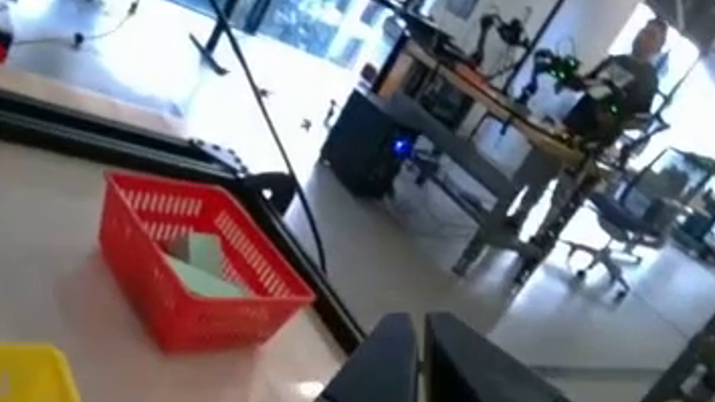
Prompt: How far away does the spot at (548, 370) sit from the point where this was shot? Don't use digits.
Response: Ten feet.

Prompt: Can you estimate how far the spot at (548, 370) is from the spot at (489, 174)? Don't use digits.
Response: Four feet.

Prompt: The spot at (574, 186) is less than 16 feet from camera, true?
Response: Yes.

Prompt: How much further from the lens than the spot at (116, 336) is the spot at (489, 180)? Don't use digits.
Response: Ten feet.

Prompt: Need depth of the spot at (87, 59) from the camera. Don't use digits.
Response: Eleven feet.

Prompt: depth from camera for the spot at (166, 97)
Don't use digits.
Response: Eleven feet.

Prompt: Check whether the distance from the camera to the spot at (489, 174) exceeds 23 feet.
Response: No.

